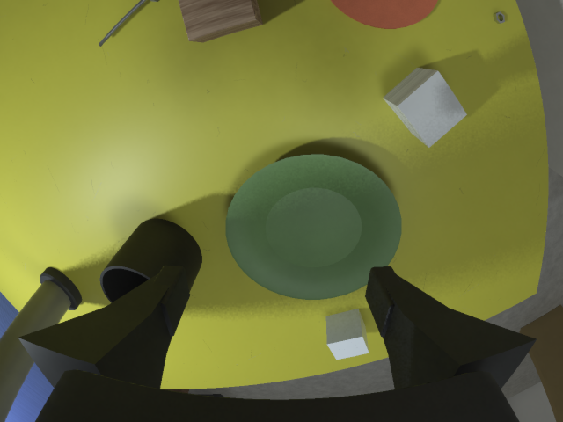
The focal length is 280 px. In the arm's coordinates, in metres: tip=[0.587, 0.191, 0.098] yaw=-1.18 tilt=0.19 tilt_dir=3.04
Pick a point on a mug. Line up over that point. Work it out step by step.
Mug: pixel (150, 257)
Going straight down, the gripper lands at: (292, 169)
Gap right in the image ≈ -0.123 m
Gap up in the image ≈ -0.069 m
Image right, in the arm's axes = (cos(yaw), sin(yaw)) = (cos(-1.18), sin(-1.18)) = (0.381, -0.925)
Image up, in the arm's axes = (-sin(yaw), cos(yaw)) = (0.925, 0.381)
Move = gap right × image right + gap up × image up = -0.123 × (0.381, -0.925) + (-0.069) × (0.925, 0.381) = (-0.111, 0.087) m
Goal = tip + move = (0.587, 0.191) + (-0.111, 0.087) = (0.476, 0.278) m
Length of the move = √((-0.111)² + 0.087²) = 0.141 m
Lined up before moving (within 0.02 m)? 0.141 ≥ 0.02, so no
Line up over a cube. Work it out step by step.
Cube: pixel (426, 105)
Going straight down, the gripper lands at: (292, 169)
Gap right in the image ≈ 0.091 m
Gap up in the image ≈ 0.065 m
Image right, in the arm's axes = (cos(yaw), sin(yaw)) = (cos(-1.18), sin(-1.18)) = (0.381, -0.925)
Image up, in the arm's axes = (-sin(yaw), cos(yaw)) = (0.925, 0.381)
Move = gap right × image right + gap up × image up = 0.091 × (0.381, -0.925) + 0.065 × (0.925, 0.381) = (0.095, -0.059) m
Goal = tip + move = (0.587, 0.191) + (0.095, -0.059) = (0.682, 0.132) m
Length of the move = √(0.095² + (-0.059)²) = 0.112 m
Lined up before moving (within 0.02 m)? 0.112 ≥ 0.02, so no
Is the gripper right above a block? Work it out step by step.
Block: pixel (218, 18)
Going straight down, the gripper lands at: (292, 169)
Gap right in the image ≈ -0.051 m
Gap up in the image ≈ 0.118 m
Image right, in the arm's axes = (cos(yaw), sin(yaw)) = (cos(-1.18), sin(-1.18)) = (0.381, -0.925)
Image up, in the arm's axes = (-sin(yaw), cos(yaw)) = (0.925, 0.381)
Move = gap right × image right + gap up × image up = -0.051 × (0.381, -0.925) + 0.118 × (0.925, 0.381) = (0.090, 0.092) m
Goal = tip + move = (0.587, 0.191) + (0.090, 0.092) = (0.677, 0.283) m
Length of the move = √(0.090² + 0.092²) = 0.129 m
Lined up (within 0.02 m)? 0.129 ≥ 0.02, so no
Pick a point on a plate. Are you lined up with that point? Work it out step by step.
Plate: pixel (313, 226)
Going straight down, the gripper lands at: (292, 169)
Gap right in the image ≈ 0.021 m
Gap up in the image ≈ -0.061 m
Image right, in the arm's axes = (cos(yaw), sin(yaw)) = (cos(-1.18), sin(-1.18)) = (0.381, -0.925)
Image up, in the arm's axes = (-sin(yaw), cos(yaw)) = (0.925, 0.381)
Move = gap right × image right + gap up × image up = 0.021 × (0.381, -0.925) + (-0.061) × (0.925, 0.381) = (-0.048, -0.043) m
Goal = tip + move = (0.587, 0.191) + (-0.048, -0.043) = (0.539, 0.148) m
Length of the move = √((-0.048)² + (-0.043)²) = 0.064 m
Lined up (within 0.02 m)? 0.064 ≥ 0.02, so no
